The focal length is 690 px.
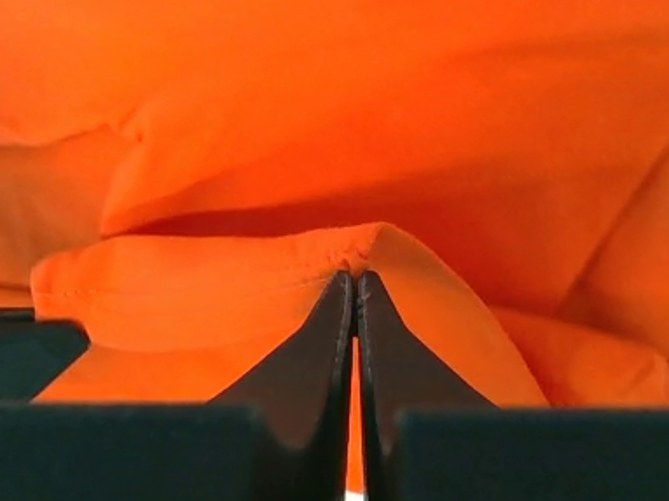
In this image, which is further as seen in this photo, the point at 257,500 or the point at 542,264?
the point at 542,264

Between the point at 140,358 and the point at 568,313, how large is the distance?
0.142 meters

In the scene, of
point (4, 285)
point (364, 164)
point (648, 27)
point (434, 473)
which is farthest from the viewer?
point (4, 285)

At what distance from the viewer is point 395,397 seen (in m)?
0.082

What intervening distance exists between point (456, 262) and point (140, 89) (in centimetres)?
13.0

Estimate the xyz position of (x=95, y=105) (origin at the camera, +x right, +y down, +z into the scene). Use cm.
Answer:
(-9.1, -5.5, 26.1)

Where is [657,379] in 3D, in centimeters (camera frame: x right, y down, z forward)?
(9.7, 3.9, 20.4)

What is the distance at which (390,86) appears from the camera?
0.213 m

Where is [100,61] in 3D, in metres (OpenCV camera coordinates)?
(-0.087, -0.070, 0.253)

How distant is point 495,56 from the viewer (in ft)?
0.644

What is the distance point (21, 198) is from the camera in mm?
305

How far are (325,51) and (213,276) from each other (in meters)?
0.079

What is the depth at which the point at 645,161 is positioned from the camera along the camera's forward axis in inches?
7.51

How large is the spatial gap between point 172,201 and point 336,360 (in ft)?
0.579

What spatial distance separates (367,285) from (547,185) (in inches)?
3.83

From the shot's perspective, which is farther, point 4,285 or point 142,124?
point 4,285

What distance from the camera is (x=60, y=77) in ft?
0.868

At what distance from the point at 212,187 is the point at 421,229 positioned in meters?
0.079

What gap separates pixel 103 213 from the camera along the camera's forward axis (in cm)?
28.4

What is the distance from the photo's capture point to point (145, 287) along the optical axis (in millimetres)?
224

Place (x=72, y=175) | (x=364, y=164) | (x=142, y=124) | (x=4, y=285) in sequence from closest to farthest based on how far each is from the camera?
(x=364, y=164)
(x=142, y=124)
(x=72, y=175)
(x=4, y=285)

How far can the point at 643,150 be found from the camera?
19.0 centimetres

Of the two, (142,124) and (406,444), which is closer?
(406,444)
